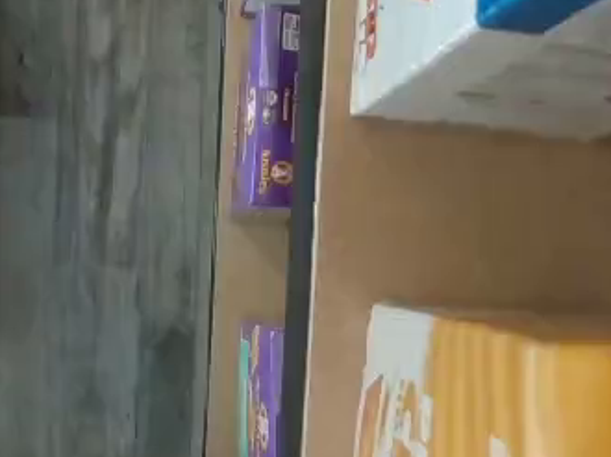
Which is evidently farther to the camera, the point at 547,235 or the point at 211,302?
the point at 211,302

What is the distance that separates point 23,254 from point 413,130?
0.77m

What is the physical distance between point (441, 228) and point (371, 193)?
0.076 ft

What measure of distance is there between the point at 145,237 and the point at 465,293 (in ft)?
2.46

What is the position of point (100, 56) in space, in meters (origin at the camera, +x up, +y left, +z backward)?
(0.155, 0.183, -1.049)

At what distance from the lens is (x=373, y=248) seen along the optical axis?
32.1 centimetres

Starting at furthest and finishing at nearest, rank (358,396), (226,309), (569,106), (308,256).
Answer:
(226,309) > (308,256) > (358,396) > (569,106)

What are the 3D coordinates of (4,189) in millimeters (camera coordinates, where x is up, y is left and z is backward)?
(33, 265, -1034)

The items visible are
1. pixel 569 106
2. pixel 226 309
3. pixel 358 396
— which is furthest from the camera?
pixel 226 309

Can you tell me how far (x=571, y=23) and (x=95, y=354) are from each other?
2.959 feet

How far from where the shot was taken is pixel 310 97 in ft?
1.19

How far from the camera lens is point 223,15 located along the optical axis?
1051 millimetres

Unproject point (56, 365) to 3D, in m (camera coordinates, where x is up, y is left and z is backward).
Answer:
(-0.124, 0.223, -1.034)

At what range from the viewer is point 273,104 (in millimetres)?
784

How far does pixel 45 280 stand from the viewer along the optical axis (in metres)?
1.04

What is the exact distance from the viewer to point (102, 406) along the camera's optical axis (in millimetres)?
1038

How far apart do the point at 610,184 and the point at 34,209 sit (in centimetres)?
78.1

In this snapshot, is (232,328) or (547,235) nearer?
(547,235)

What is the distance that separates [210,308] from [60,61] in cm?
26.0

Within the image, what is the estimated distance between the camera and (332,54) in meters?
0.33

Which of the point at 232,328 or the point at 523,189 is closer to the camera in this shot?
the point at 523,189

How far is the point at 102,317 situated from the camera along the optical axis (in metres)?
1.04

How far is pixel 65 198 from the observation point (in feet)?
3.41
